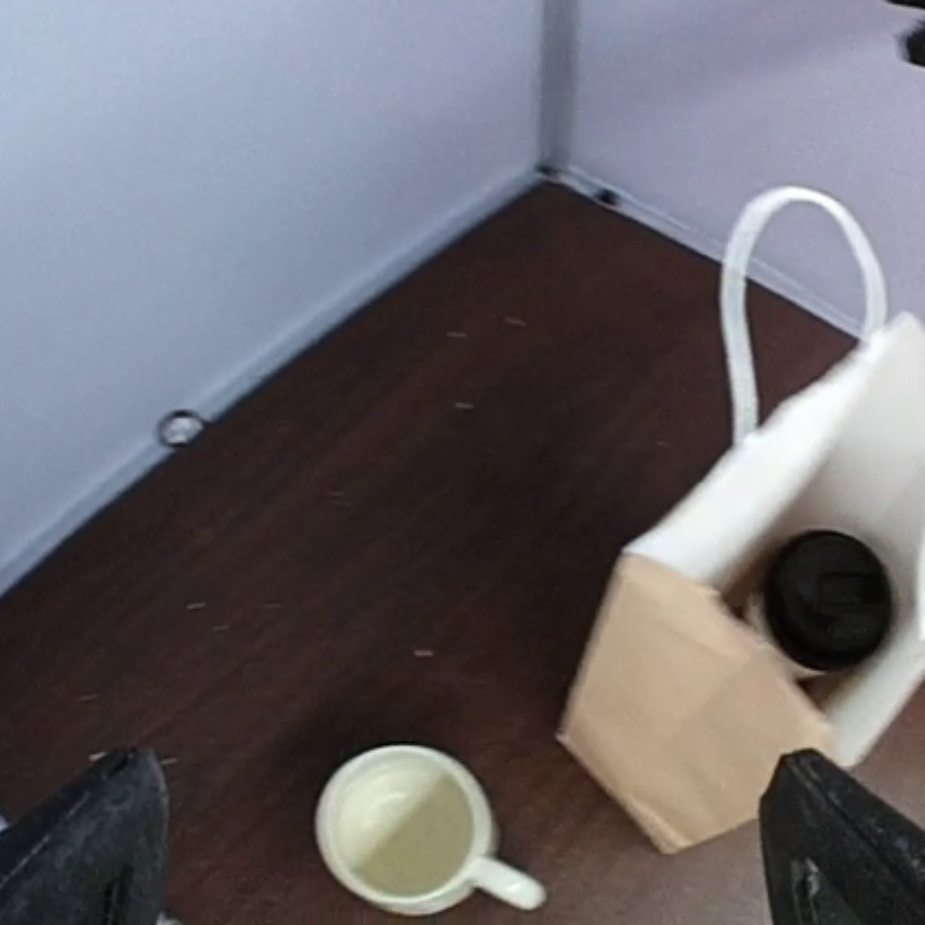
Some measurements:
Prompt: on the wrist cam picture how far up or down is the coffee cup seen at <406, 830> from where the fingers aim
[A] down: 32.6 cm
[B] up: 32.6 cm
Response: A

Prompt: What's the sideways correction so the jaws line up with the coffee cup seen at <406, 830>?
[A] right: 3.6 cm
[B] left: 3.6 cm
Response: B

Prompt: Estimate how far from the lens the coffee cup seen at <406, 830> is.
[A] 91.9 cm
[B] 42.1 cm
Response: B

